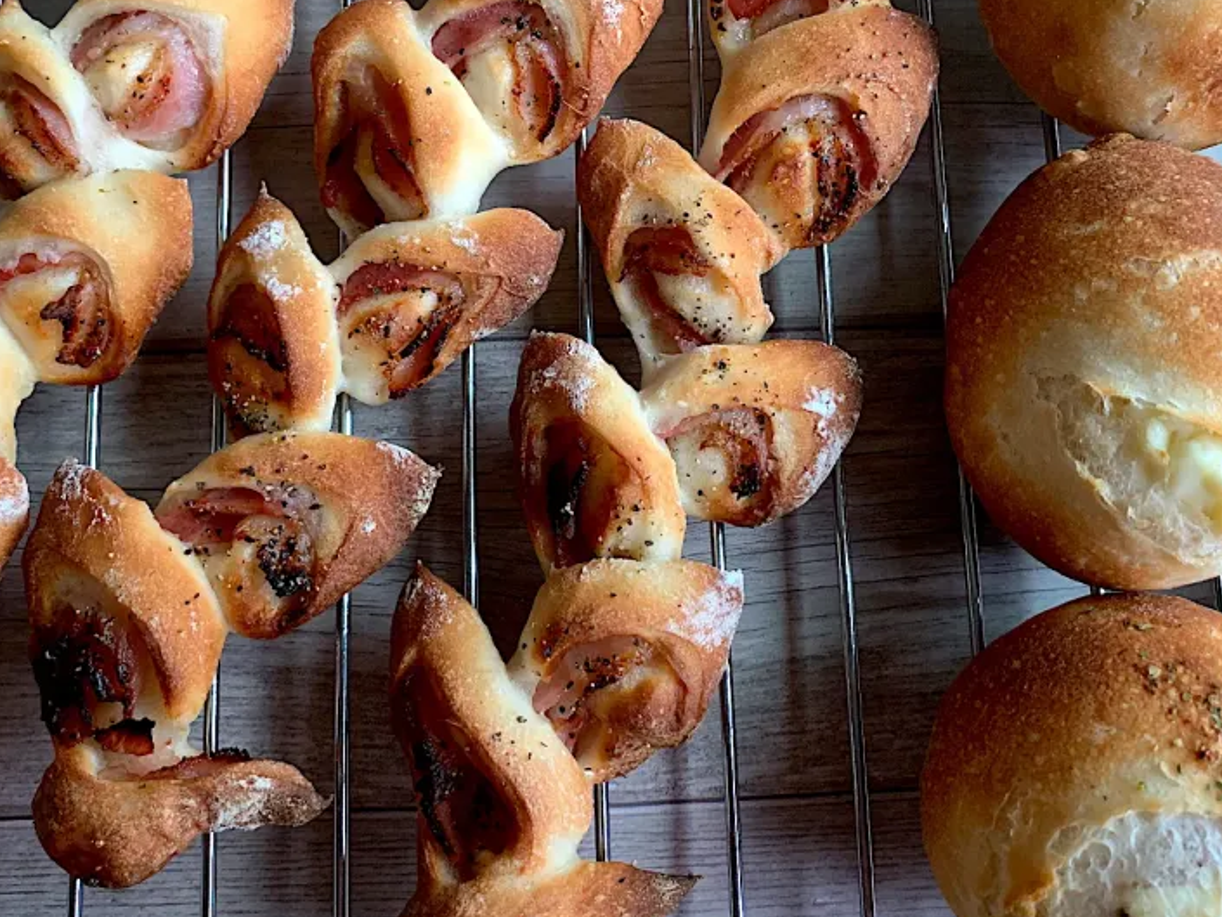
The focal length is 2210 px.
Please tell me the depth of the braided bacon bread at pixel (x=498, y=13) as seen from the camera. Give it in centimetres. No need to be exact. About 43 cm from the camera.
Does the gap between the lens and the spot at (x=635, y=676) exceed 19 cm? yep
How far back from the lens is the round bread roll at pixel (x=1151, y=368), in centimetres? No need to be exact. Looks like 38 cm.
what depth is the spot at (x=158, y=238) at
Give it in centimetres. No need to be exact. 42 cm.
How far from the camera would you say the spot at (x=96, y=87) is, in centimetres? No need to be exact. The spot at (x=96, y=87) sits about 42 cm away.
